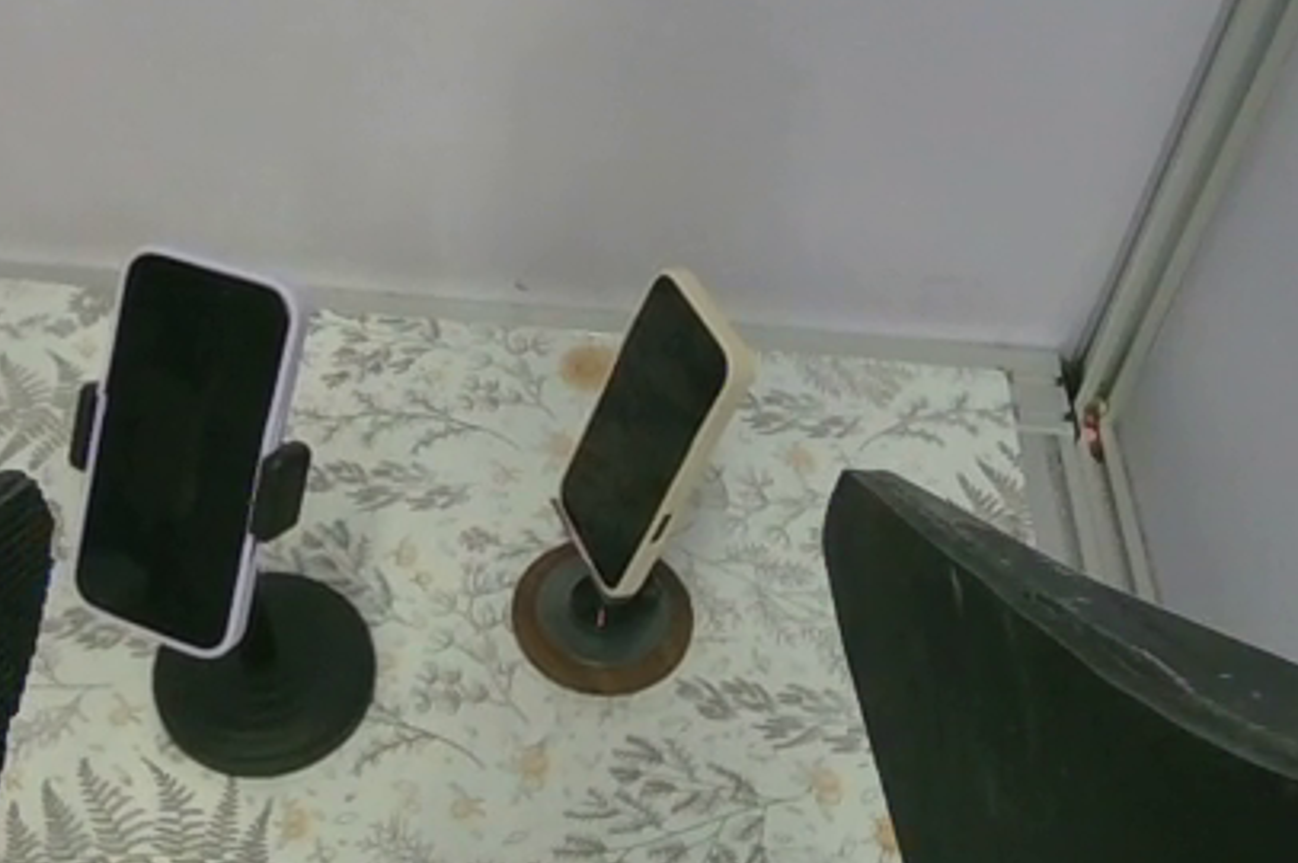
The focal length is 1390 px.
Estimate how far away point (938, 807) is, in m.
0.118
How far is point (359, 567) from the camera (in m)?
0.749
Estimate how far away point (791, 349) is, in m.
0.863
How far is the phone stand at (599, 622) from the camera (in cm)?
70.6
